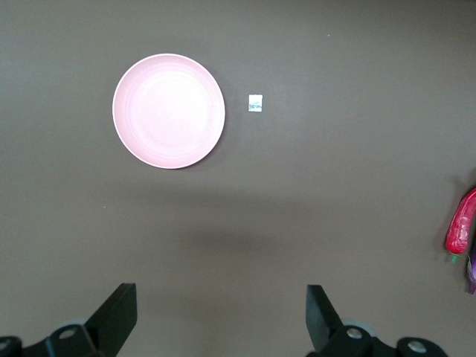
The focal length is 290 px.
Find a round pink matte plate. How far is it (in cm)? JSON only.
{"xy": [167, 103], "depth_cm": 52.2}
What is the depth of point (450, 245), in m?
0.545
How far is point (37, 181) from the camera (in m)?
0.550
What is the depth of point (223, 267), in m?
0.573
